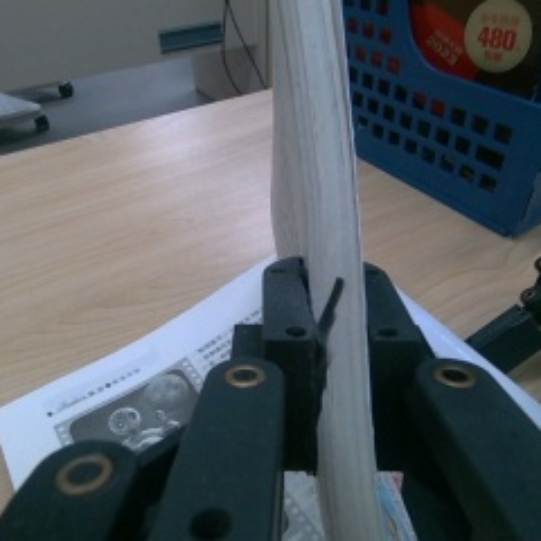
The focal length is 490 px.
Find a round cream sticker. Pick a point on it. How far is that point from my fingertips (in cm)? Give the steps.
Where the fingertips would meet: at (312, 303), depth ≈ 11.4 cm
Round cream sticker: at (497, 37), depth ≈ 31.0 cm
Ahead = object depth - fingertip depth = 31.0 - 11.4 = 19.6 cm
Right of the fingertips ≈ 13.4 cm
Down from the fingertips ≈ -15.7 cm
Distance = sqrt(ahead^2 + right^2 + down^2) = sqrt(19.6^2 + 13.4^2 + (-15.7)^2) = 28.5 cm
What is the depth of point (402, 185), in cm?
38.5
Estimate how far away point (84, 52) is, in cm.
136.5
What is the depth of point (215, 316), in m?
0.25
